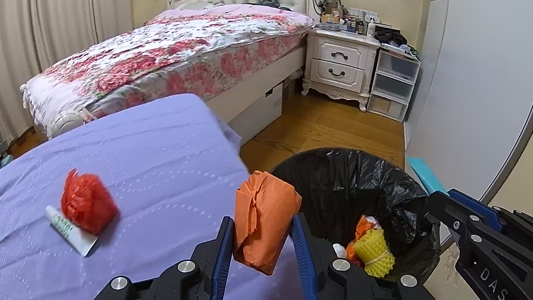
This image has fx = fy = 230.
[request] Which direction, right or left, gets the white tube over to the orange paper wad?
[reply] right
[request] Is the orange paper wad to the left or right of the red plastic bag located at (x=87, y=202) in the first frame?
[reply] right
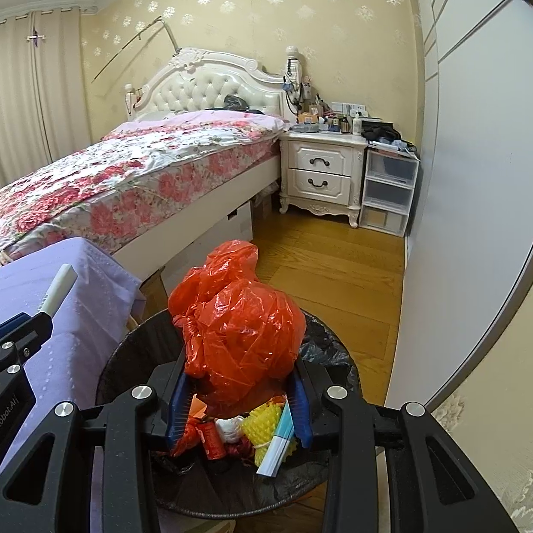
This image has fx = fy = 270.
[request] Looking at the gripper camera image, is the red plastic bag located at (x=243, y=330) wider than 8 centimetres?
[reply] nope
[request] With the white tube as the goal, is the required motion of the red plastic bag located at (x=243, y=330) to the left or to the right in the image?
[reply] left
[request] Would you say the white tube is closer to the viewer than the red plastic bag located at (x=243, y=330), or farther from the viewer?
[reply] farther
